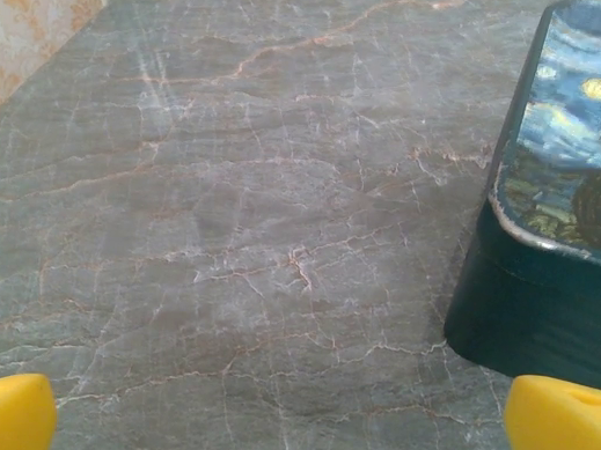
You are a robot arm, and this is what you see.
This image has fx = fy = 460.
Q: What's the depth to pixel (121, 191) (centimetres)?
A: ~23.2 centimetres
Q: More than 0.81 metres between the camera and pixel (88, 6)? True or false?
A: False
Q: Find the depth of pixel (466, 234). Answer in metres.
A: ~0.206 metres
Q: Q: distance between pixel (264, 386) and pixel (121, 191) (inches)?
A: ~5.1 inches
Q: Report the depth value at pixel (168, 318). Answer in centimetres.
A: ~18.4 centimetres
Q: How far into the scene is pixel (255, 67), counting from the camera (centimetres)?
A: ~30.0 centimetres
